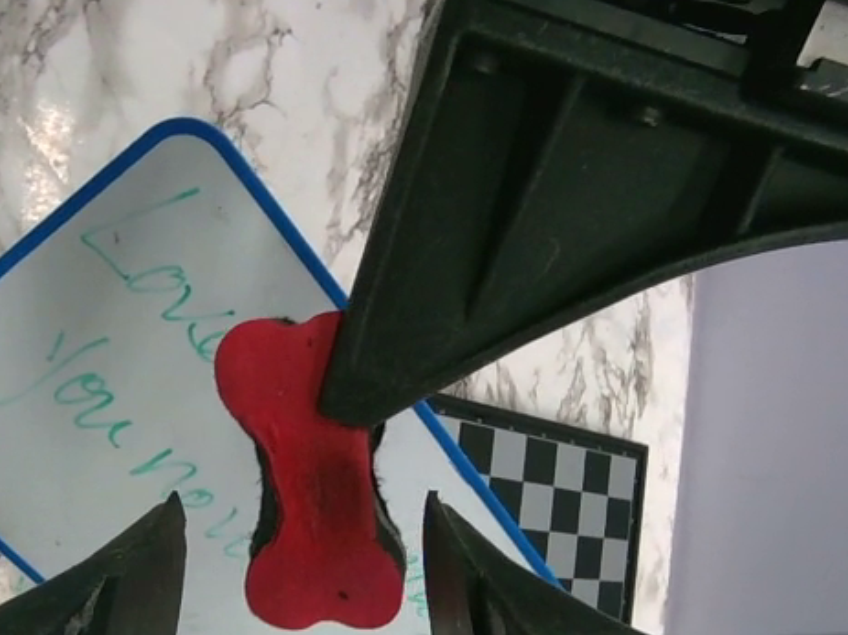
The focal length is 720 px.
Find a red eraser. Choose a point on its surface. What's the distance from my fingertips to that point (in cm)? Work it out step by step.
Where the fingertips would meet: pixel (303, 518), depth ≈ 14.9 cm
Red eraser: pixel (325, 566), depth ≈ 16.3 cm
Forward = object depth − fingertip depth = 16.3 − 14.9 = 1.4 cm
Right of the fingertips ≈ 0.4 cm
Down from the fingertips ≈ 1.3 cm
Total distance = √(forward² + right² + down²) = √(1.4² + 0.4² + 1.3²) = 2.0 cm
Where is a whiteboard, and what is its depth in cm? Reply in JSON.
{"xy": [54, 405], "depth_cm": 31.0}
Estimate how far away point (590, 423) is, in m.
0.630
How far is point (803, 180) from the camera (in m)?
0.127
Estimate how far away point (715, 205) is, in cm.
13.1
